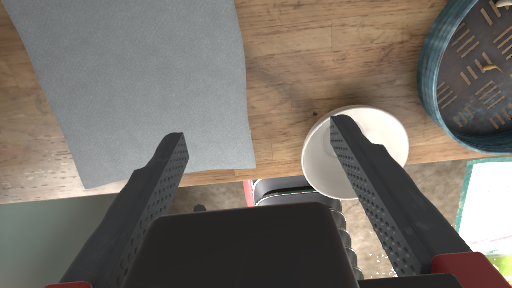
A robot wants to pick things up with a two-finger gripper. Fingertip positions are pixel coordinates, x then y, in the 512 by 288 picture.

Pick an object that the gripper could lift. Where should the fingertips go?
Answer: [[483, 77], [492, 56]]

